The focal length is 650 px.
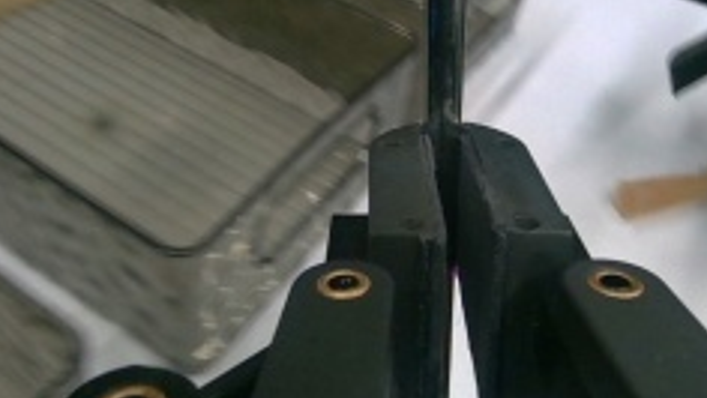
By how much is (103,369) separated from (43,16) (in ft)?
0.766

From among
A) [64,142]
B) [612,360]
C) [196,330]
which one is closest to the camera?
[612,360]

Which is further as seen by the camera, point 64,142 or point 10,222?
point 64,142

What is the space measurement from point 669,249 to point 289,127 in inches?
8.06

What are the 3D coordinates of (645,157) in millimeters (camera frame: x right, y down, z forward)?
(170, -24, 368)

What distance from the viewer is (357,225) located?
3.50 inches

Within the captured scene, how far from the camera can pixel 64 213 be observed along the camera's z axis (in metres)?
0.217

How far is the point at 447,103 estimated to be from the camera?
0.104 meters

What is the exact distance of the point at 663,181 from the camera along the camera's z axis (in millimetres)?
336

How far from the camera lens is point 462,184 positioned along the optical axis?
3.77 inches

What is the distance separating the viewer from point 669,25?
47.0cm

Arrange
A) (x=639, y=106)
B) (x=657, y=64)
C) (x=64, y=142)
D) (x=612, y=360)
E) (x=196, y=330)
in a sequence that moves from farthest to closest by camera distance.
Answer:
(x=657, y=64) → (x=639, y=106) → (x=64, y=142) → (x=196, y=330) → (x=612, y=360)

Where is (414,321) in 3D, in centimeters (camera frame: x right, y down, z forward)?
(0.8, 1.5, 8.0)

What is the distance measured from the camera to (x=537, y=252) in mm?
75

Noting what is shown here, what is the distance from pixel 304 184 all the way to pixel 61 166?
135 millimetres

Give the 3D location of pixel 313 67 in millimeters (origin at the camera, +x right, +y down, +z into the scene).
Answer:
(-21, -70, 340)

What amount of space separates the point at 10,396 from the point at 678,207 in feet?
1.044

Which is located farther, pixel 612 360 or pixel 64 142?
pixel 64 142

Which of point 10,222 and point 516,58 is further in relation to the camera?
point 516,58

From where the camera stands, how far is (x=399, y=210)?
0.081 m

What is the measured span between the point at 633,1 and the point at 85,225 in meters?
0.440

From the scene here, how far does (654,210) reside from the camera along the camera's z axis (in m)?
0.335

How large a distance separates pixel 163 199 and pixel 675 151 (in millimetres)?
288
